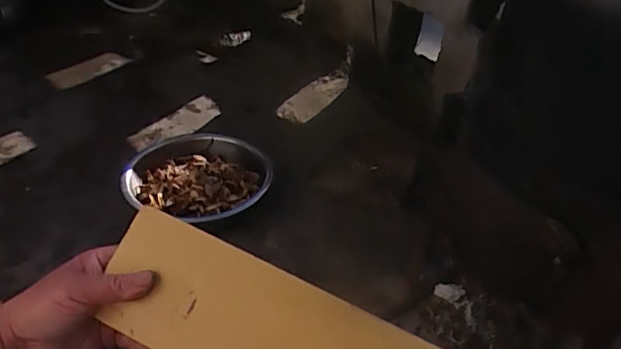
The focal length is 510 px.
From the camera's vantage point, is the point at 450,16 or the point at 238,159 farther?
the point at 450,16

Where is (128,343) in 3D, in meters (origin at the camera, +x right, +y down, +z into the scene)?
(-0.131, 0.121, 0.368)

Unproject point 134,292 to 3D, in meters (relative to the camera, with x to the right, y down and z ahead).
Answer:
(-0.122, 0.082, 0.357)

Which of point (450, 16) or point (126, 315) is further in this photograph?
point (450, 16)

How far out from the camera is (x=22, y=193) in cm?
127.5

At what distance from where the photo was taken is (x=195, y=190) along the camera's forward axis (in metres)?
1.178

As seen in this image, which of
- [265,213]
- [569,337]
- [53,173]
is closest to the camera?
[569,337]

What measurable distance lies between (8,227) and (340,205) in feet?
2.650

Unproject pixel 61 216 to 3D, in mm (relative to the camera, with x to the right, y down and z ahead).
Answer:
(-610, 102, 1257)

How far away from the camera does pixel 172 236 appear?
0.378 metres

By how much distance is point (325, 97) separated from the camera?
1760 millimetres

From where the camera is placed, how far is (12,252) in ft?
4.054

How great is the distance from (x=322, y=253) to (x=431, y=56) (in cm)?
91.8

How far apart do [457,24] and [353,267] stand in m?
0.805

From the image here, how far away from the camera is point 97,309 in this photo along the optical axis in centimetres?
35.7

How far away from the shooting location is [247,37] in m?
2.111

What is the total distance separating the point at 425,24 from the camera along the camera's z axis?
1.677m

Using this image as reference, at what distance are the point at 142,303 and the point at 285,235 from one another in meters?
0.745

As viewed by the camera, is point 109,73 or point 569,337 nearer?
point 569,337

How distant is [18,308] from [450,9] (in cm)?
136.2

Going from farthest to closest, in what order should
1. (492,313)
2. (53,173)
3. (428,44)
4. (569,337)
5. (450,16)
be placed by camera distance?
(428,44), (450,16), (53,173), (492,313), (569,337)

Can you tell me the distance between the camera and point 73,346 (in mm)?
361

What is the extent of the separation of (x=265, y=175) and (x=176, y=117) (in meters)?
0.505
